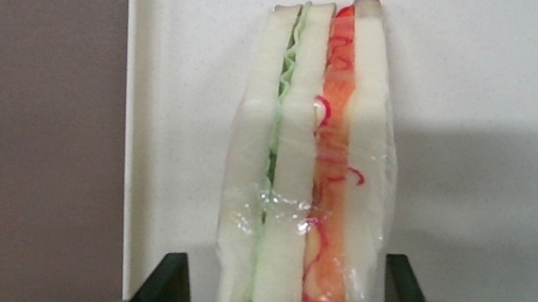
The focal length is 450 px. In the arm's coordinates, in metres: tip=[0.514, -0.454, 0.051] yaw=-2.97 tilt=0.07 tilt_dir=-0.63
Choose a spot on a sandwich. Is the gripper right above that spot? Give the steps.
Sandwich: pixel (309, 189)
Spot straight below the gripper: (289, 269)
Error right in the image ≈ 0.010 m
Error up in the image ≈ 0.037 m
Image right, in the arm's axes = (cos(yaw), sin(yaw)) = (cos(-2.97), sin(-2.97)) = (-0.985, -0.171)
Image up, in the arm's axes = (-sin(yaw), cos(yaw)) = (0.171, -0.985)
Move = error right × image right + error up × image up = 0.010 × (-0.985, -0.171) + 0.037 × (0.171, -0.985) = (-0.004, -0.038) m
Target = tip + move = (0.514, -0.454) + (-0.004, -0.038) = (0.510, -0.492) m
Length of the move = √((-0.004)² + (-0.038)²) = 0.038 m
Lined up (within 0.02 m)? 0.038 ≥ 0.02, so no
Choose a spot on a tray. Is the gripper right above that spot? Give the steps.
Tray: pixel (529, 14)
Spot straight below the gripper: (289, 269)
Error right in the image ≈ 0.101 m
Error up in the image ≈ 0.095 m
Image right, in the arm's axes = (cos(yaw), sin(yaw)) = (cos(-2.97), sin(-2.97)) = (-0.985, -0.171)
Image up, in the arm's axes = (-sin(yaw), cos(yaw)) = (0.171, -0.985)
Move = error right × image right + error up × image up = 0.101 × (-0.985, -0.171) + 0.095 × (0.171, -0.985) = (-0.083, -0.111) m
Target = tip + move = (0.514, -0.454) + (-0.083, -0.111) = (0.431, -0.565) m
Length of the move = √((-0.083)² + (-0.111)²) = 0.139 m
Lined up (within 0.02 m)? 0.139 ≥ 0.02, so no
